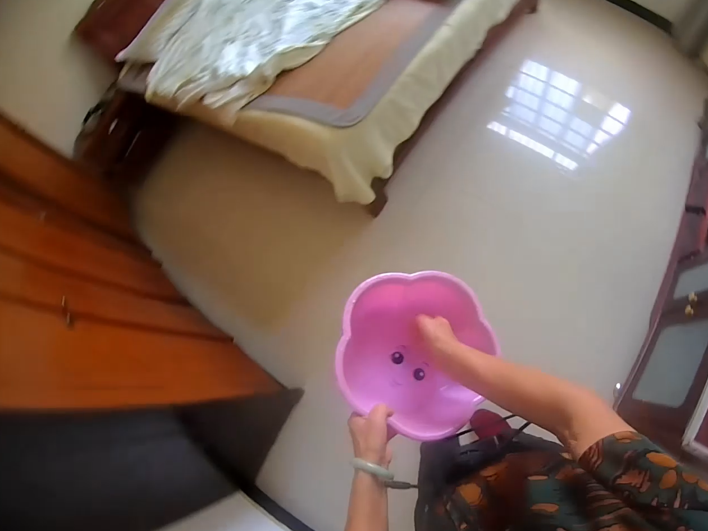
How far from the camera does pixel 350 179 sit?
1.096 meters

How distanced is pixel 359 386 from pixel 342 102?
77.0 centimetres

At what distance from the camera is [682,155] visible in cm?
111.8

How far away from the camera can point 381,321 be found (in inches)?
23.60

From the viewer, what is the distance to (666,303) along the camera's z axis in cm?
83.5

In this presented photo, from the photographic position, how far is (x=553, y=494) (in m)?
0.212

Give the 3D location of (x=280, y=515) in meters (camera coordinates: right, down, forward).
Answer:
(-0.388, 1.058, 1.190)

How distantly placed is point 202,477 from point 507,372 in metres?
1.252

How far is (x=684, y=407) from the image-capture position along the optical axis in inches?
19.85

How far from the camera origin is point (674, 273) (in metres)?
0.883

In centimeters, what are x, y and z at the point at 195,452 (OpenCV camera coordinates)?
(-64.5, 67.5, 107.5)

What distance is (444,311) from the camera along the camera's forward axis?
56.6 centimetres

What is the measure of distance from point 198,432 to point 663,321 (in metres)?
1.729

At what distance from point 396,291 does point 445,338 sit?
13.1cm

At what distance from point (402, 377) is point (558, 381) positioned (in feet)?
1.057

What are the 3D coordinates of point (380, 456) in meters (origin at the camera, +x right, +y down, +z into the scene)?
(0.025, 0.255, 0.414)

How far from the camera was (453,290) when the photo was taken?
1.834 feet
